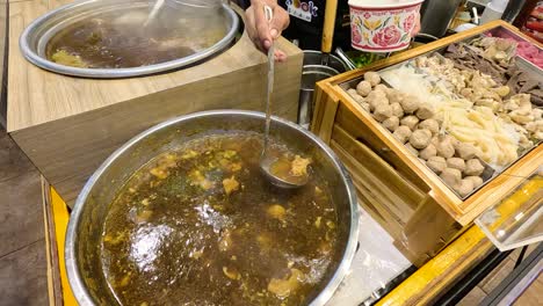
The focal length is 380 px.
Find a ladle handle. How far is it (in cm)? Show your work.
Location: (269, 81)
Opposite edges: (263, 154), (270, 7)
Apparent span = √((270 - 263)² + (154 - 7)²) = 147 px
Real span ≈ 26.0 cm
Depth = focal length × real span / apparent span = 380 × 26.0 / 147 = 67.2 cm
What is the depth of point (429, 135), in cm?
62.8
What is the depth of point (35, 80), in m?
0.634
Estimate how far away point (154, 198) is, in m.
0.608
